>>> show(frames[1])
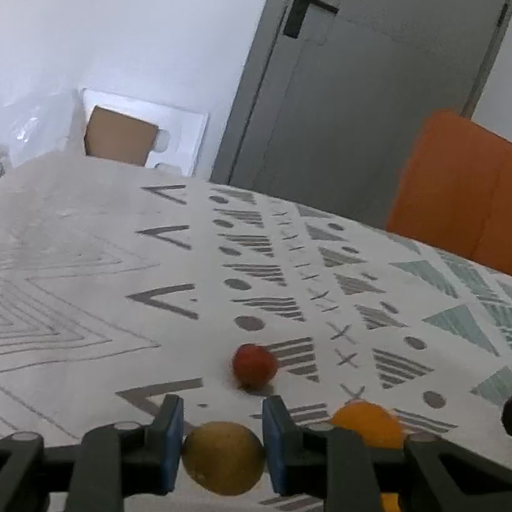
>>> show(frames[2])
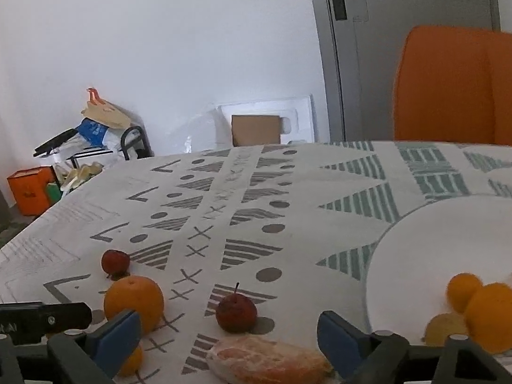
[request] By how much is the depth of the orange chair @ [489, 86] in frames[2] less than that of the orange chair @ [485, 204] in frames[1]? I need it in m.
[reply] 0.248
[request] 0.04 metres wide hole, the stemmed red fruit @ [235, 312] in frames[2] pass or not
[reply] yep
